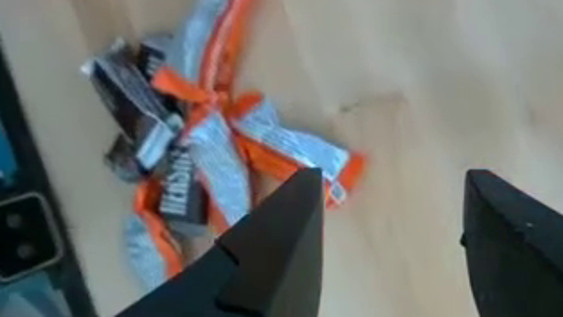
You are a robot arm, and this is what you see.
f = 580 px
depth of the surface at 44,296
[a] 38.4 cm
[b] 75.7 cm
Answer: a
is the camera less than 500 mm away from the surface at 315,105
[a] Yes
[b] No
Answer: a
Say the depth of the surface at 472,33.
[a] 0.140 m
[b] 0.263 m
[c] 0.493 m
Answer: b
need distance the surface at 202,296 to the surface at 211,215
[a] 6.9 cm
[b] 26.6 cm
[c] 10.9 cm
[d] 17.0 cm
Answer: b
